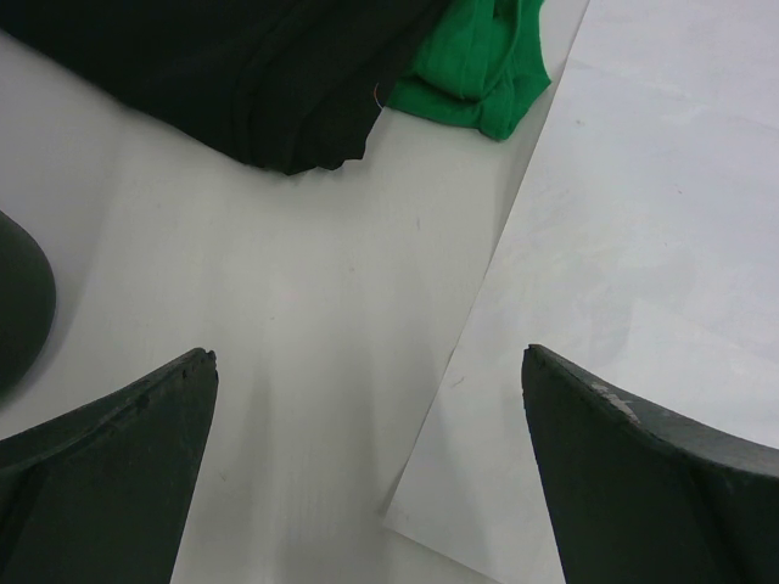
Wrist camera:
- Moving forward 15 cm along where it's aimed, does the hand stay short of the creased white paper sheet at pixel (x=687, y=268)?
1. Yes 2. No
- 2
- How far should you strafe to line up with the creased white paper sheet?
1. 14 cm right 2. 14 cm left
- 1
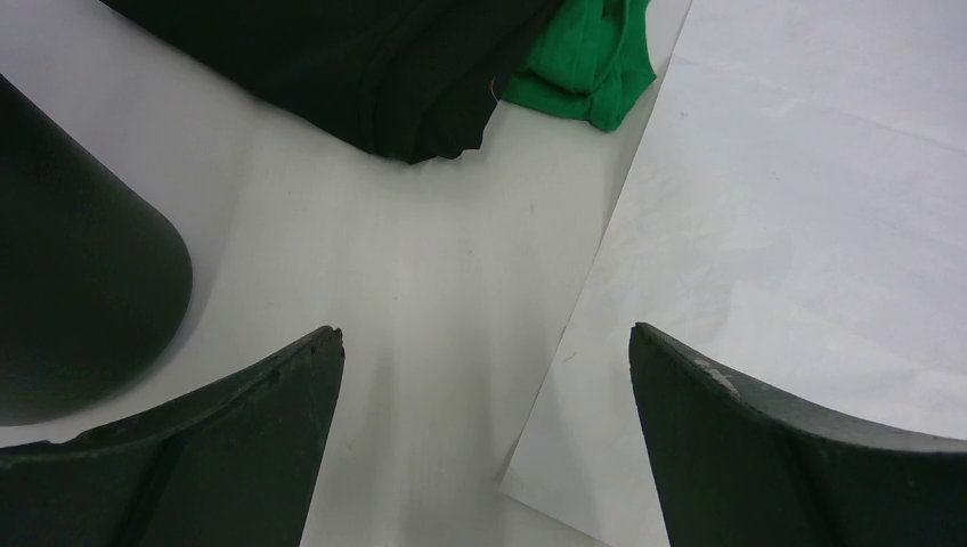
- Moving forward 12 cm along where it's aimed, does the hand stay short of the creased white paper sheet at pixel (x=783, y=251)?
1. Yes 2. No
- 2
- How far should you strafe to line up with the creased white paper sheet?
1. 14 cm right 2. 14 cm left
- 1
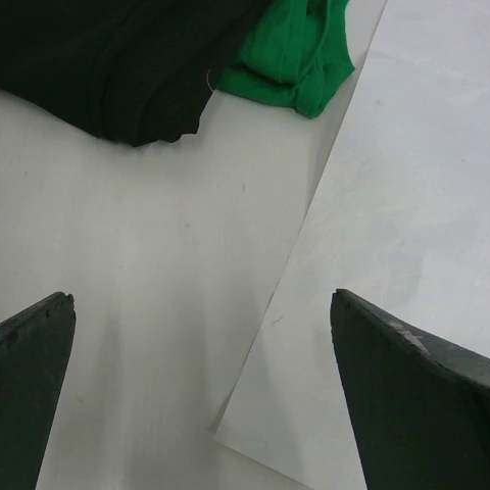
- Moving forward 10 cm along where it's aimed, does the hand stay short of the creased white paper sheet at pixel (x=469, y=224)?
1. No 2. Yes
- 1
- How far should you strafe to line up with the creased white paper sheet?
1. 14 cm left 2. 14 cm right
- 2
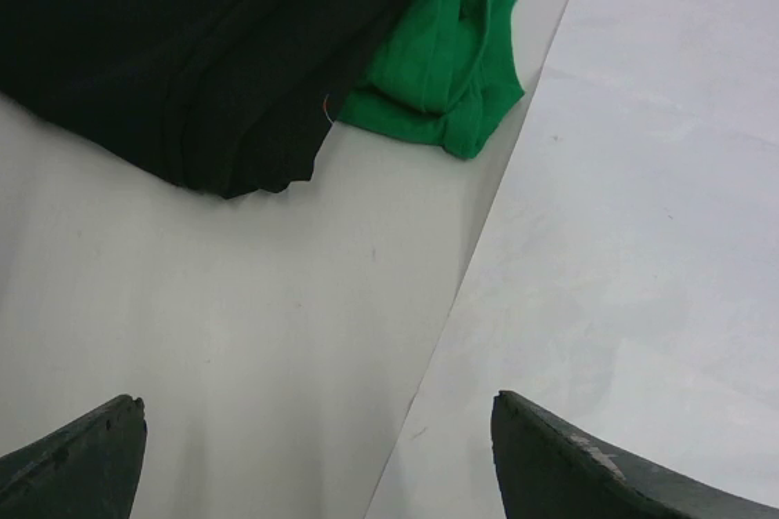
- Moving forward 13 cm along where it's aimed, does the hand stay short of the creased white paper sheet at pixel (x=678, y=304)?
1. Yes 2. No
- 2
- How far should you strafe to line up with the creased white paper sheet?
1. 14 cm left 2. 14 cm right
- 2
